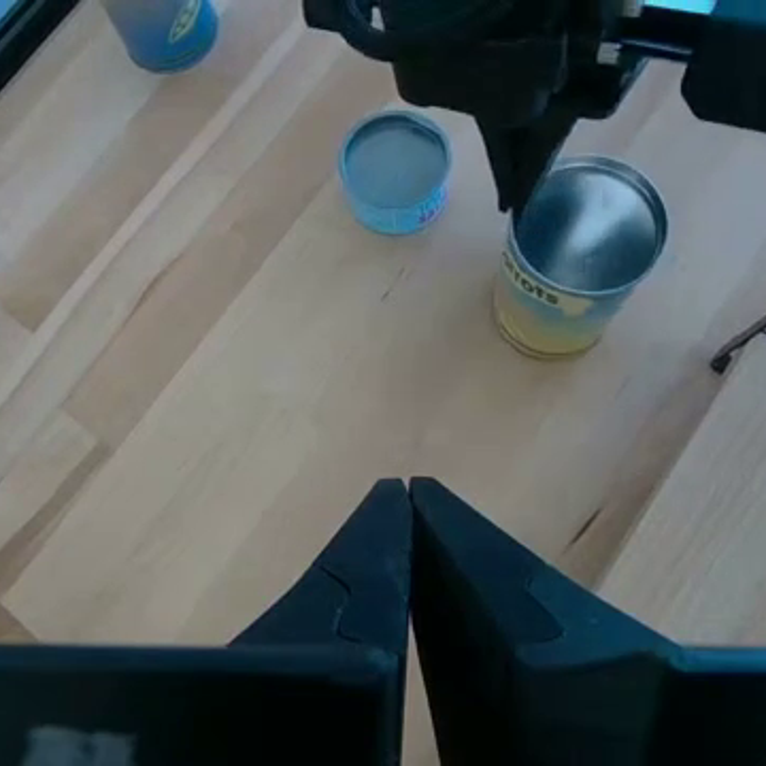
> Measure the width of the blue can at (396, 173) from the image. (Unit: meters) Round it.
roughly 0.06 meters
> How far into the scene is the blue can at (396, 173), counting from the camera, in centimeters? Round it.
roughly 40 centimeters
